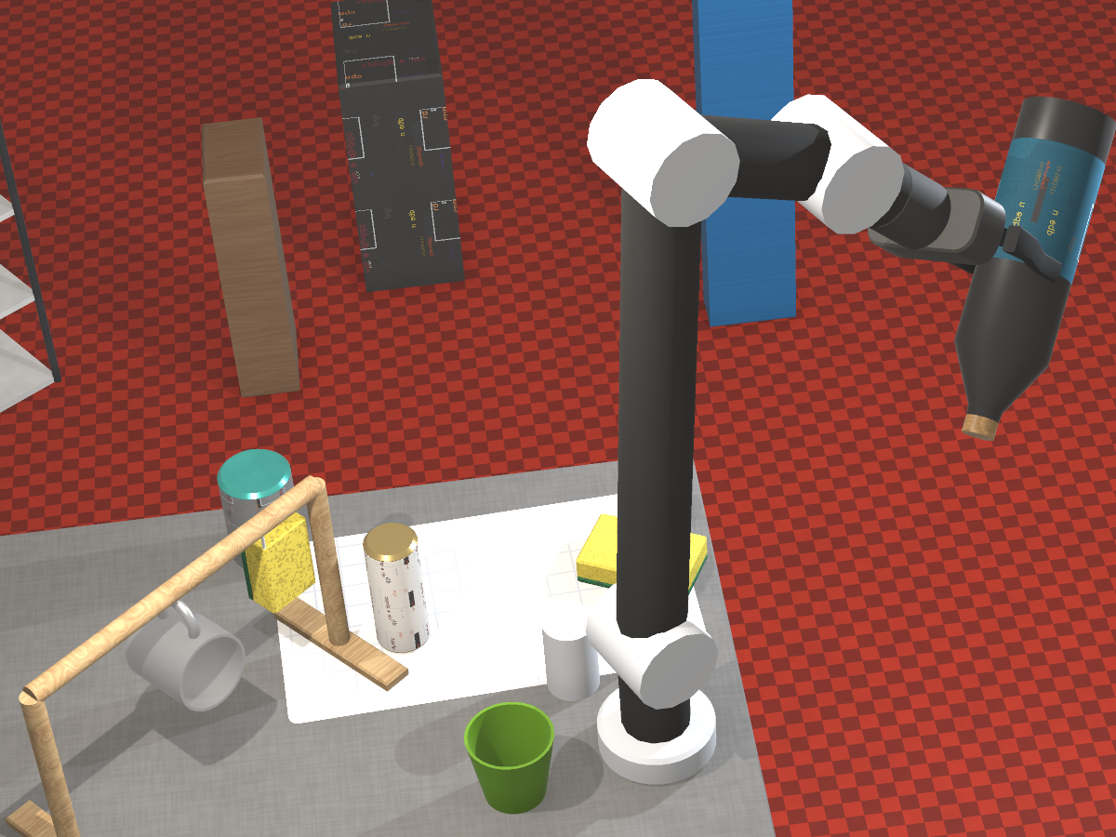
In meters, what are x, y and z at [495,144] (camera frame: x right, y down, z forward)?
(-0.105, -0.458, 4.801)

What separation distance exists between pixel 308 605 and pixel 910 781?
112.6cm

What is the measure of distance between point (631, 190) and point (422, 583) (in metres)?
0.652

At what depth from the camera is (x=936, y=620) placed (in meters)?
3.912

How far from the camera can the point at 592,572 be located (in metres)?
2.868

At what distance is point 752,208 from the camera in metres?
4.263

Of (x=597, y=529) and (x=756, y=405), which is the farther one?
(x=756, y=405)

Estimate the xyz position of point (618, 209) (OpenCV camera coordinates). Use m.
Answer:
(0.098, -0.338, 4.646)

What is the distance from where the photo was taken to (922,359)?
4.321 metres

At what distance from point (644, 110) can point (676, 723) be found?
0.662 m

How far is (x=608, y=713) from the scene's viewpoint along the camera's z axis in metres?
2.702

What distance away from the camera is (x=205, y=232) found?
15.321 ft

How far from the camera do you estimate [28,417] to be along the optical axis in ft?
14.283

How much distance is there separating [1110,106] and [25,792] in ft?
8.669

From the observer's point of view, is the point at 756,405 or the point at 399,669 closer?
the point at 399,669

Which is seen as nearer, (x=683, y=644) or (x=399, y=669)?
(x=683, y=644)

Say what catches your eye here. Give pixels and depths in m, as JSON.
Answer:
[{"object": "cup", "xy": [511, 754], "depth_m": 2.694}, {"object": "cylinder", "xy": [569, 652], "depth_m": 2.720}]

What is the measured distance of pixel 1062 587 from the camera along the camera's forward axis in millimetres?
3944
